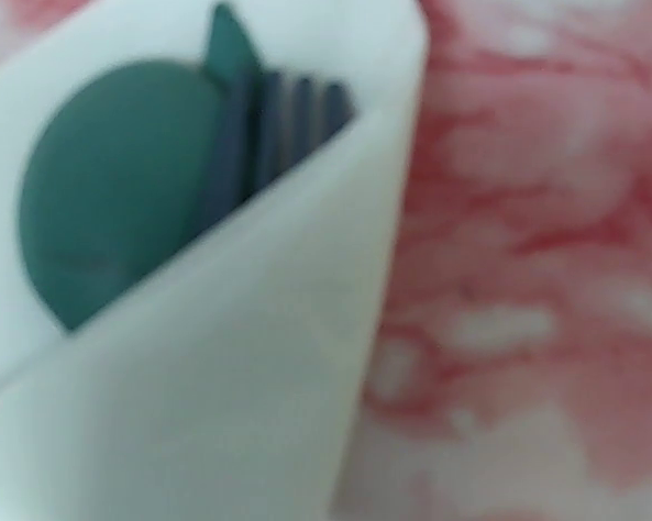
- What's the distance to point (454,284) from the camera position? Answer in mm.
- I'd say 115 millimeters.
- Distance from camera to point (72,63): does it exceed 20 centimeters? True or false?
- False
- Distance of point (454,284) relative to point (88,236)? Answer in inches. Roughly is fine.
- roughly 2 inches
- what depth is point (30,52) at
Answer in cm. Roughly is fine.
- 12 centimeters or so.
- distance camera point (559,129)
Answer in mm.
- Its depth is about 111 millimeters.
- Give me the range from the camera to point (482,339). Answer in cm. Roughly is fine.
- 12 centimeters or so.
